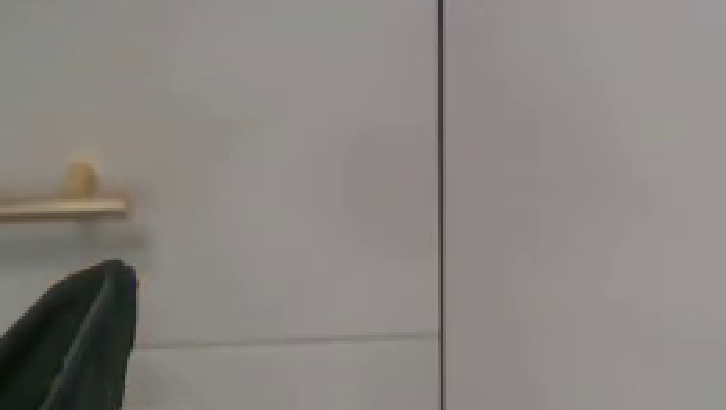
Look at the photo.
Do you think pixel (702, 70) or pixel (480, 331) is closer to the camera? pixel (702, 70)
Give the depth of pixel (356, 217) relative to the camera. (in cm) about 39.9 centimeters
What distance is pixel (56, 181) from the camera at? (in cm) about 38.8 centimeters
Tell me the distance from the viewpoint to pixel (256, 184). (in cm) about 38.8 centimeters
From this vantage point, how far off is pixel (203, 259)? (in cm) about 41.4 centimeters
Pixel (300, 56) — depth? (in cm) about 35.0 centimeters
